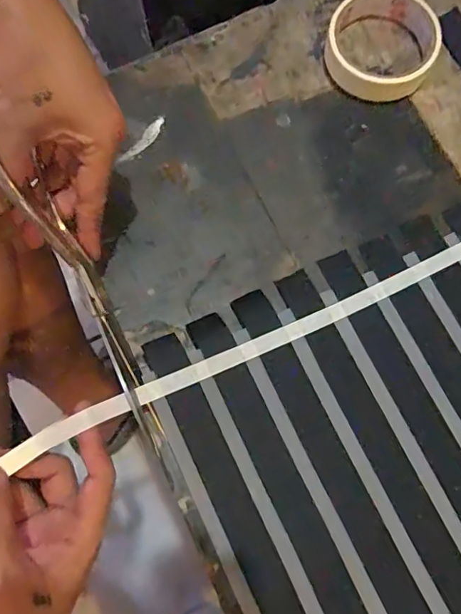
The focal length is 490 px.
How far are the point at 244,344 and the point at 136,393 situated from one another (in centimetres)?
8.2

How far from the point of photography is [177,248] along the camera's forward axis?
0.382 metres

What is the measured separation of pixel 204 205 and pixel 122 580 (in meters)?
0.550

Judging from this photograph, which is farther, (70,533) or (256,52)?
(256,52)

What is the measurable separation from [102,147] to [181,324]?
0.443ft

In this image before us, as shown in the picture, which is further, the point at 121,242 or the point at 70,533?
the point at 121,242

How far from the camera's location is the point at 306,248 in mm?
385

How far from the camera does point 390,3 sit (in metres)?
0.423

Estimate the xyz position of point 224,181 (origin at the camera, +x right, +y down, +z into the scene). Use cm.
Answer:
(-0.5, -10.1, 40.1)

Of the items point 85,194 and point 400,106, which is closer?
point 85,194

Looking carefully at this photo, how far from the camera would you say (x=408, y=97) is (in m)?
0.417

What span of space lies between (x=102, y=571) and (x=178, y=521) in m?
0.122

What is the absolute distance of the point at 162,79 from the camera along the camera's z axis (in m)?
0.417

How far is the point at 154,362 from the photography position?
1.123 ft

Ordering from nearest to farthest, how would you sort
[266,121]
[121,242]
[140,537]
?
[121,242] → [266,121] → [140,537]

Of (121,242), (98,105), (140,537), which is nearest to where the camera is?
(98,105)

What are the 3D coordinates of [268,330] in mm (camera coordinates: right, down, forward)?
(28, 17, 358)

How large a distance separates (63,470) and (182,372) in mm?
98

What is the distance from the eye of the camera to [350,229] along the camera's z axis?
0.392 metres

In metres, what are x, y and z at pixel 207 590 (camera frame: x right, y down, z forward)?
(-0.031, 0.385, 0.666)

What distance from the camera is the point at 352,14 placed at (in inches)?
16.90

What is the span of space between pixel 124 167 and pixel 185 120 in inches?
2.59

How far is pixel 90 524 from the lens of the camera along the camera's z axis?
0.295m
